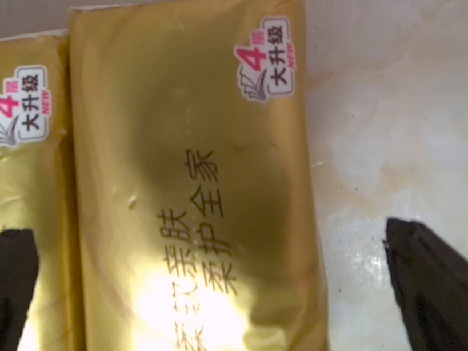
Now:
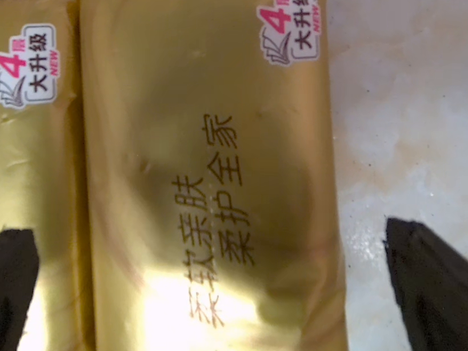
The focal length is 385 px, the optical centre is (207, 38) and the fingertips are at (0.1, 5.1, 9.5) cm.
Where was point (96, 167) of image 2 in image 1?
[86, 201]
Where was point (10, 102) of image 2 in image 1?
[4, 141]
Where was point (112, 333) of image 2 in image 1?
out of view
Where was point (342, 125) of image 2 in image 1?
[328, 150]
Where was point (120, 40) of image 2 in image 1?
[107, 79]
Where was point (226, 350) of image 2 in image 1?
out of view
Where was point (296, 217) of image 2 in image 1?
[276, 247]
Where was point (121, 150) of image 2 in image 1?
[109, 184]
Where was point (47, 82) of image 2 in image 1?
[39, 121]
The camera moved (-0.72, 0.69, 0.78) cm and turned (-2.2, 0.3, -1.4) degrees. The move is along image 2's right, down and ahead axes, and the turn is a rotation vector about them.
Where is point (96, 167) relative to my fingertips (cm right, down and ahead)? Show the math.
Same point in image 1: (86, 201)
Lens distortion: small
Without the rotation = (86, 201) rotated by (2.2, -0.3, 1.4) degrees = (82, 181)
Disparity in x = 82 - 96 = -14 px
Pixels from centre = 82 - 207 = -125 px
Depth = (focal length * move right - pixels from centre * move ahead) / disparity = (385 * (-0.72) - (-125) * 0.78) / (-14) = (-277.2 - (-97.5)) / (-14) = -179.7 / (-14) = 12.8 cm
Right of the camera ≈ -3.7 cm
Down from the camera ≈ 4.0 cm
Offset = (right, down, depth) - fingertips = (-3.7, 4.0, 12.8) - (0.1, 5.1, 9.5) = (-3.8, -1.1, 3.3) cm
Between the fingers? no
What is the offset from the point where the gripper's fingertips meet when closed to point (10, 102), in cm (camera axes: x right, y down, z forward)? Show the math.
Same point in image 1: (4, 141)
Lens distortion: small, but non-square pixels can throw off triangulation
Estimated depth ≈ 12.7 cm
Right of the camera = (x - centre x) * depth / focal length = (10 - 207) * 12.7 / 385 = -6.5 cm
Down from the camera = (y - centre y) * depth / focal length = (102 - 38) * 12.7 / 385 = 2.1 cm
Offset = (right, down, depth) - fingertips = (-6.5, 2.1, 12.7) - (0.1, 5.1, 9.5) = (-6.6, -3.0, 3.2) cm
Between the fingers? no
